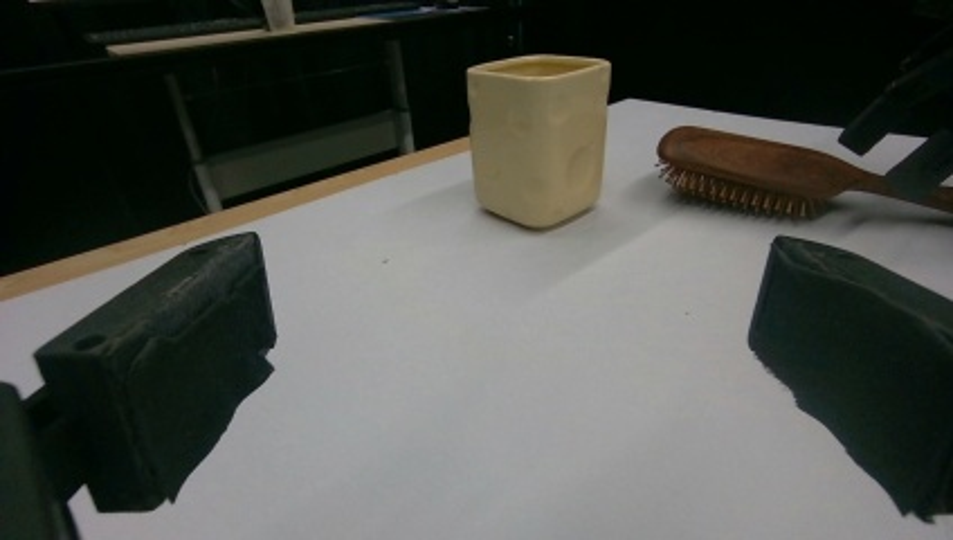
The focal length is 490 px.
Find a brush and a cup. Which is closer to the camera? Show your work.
Brush: pixel (756, 174), depth ~ 35.2 cm
Cup: pixel (538, 95), depth ~ 30.9 cm
Depths: 30.9 < 35.2
Closer: cup
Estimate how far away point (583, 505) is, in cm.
17.8
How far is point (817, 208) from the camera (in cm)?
37.1
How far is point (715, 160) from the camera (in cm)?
36.5
